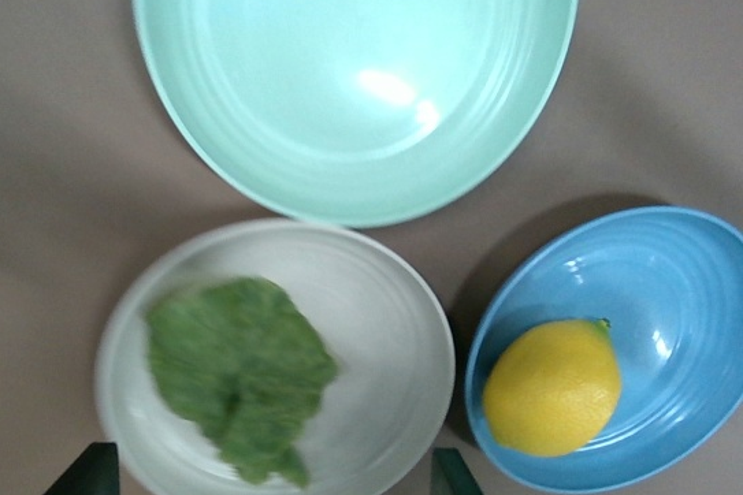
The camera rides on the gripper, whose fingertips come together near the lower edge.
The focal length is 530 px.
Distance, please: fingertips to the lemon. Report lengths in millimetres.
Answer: approx. 192 millimetres
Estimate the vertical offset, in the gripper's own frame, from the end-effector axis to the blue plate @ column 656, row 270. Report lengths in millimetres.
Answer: up: 49 millimetres
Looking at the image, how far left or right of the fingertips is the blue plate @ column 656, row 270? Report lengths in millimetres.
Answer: right: 224 millimetres
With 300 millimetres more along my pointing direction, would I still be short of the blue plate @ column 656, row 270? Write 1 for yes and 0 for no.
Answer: 0
